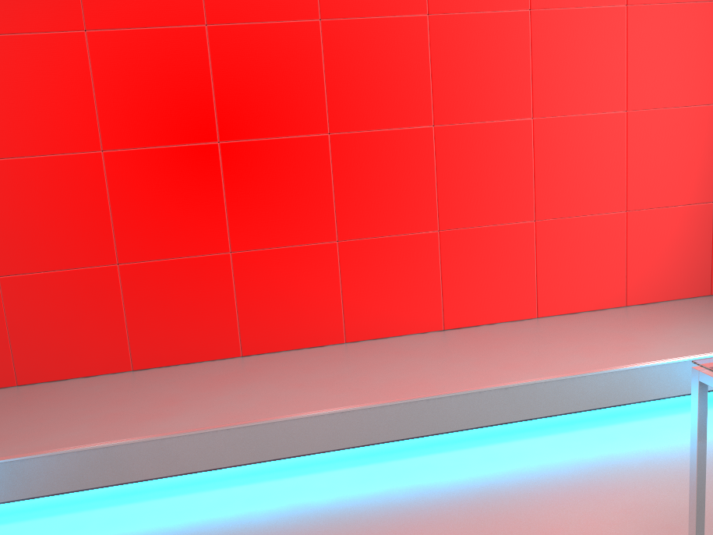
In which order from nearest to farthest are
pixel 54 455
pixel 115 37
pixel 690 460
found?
pixel 690 460, pixel 54 455, pixel 115 37

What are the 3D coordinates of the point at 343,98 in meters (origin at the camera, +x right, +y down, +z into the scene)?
(-0.06, -0.77, 3.14)

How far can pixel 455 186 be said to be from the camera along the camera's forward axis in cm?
333

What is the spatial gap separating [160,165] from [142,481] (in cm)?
133

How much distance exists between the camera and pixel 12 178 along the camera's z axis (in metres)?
2.91

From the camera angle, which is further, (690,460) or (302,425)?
(302,425)

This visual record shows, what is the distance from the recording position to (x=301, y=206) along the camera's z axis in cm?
319

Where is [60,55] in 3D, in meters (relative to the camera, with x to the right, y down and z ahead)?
(-1.24, -0.89, 2.87)

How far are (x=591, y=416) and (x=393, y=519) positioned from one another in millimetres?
1114

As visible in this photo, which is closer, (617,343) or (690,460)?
(690,460)

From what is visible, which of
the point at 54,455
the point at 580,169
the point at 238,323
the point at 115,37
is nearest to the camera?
the point at 54,455

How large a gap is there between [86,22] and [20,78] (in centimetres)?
36

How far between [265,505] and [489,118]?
6.63ft

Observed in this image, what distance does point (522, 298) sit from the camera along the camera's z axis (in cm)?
350

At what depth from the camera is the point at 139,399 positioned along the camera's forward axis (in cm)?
280

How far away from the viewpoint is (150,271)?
122 inches

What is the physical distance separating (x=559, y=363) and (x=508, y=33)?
1546 mm

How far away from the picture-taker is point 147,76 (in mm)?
2954

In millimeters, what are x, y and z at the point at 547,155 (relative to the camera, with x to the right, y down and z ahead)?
(934, -548, 3398)

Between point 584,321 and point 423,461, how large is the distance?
126cm

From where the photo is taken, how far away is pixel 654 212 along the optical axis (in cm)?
357

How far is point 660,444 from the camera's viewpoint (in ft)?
8.71

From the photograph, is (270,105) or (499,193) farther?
(499,193)
